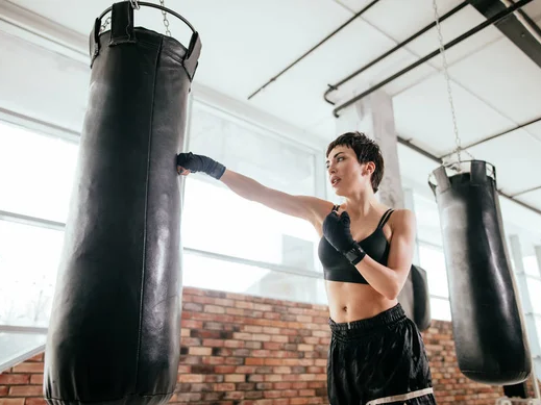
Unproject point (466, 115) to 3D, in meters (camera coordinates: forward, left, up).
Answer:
(5.31, -2.42, 1.08)

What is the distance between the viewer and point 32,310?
10.5ft

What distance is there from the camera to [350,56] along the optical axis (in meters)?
4.34

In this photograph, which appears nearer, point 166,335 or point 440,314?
point 166,335

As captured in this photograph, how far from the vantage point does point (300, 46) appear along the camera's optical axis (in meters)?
4.22

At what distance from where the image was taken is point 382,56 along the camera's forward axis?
14.0ft

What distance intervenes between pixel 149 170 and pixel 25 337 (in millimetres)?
2495

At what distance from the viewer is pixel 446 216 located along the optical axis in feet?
11.0

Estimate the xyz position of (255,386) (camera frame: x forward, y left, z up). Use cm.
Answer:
(417, 15, -183)

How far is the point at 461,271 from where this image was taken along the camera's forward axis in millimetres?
3115

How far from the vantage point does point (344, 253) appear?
1.64 metres

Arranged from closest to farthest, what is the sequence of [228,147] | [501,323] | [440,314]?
[501,323] < [228,147] < [440,314]

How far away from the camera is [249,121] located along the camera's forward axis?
5213 mm

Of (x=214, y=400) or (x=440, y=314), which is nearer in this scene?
(x=214, y=400)

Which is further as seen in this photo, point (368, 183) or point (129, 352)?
point (368, 183)

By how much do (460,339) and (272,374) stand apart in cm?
204

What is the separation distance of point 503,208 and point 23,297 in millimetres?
8075

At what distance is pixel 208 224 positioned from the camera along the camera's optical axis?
438 cm

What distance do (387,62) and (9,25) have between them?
3.60 meters

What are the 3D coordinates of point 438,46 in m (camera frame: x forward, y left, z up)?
(4.16, -1.63, 1.52)

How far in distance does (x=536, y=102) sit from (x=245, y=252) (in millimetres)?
3769

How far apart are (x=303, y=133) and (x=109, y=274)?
4.77 m

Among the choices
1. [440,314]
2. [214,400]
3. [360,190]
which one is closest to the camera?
[360,190]
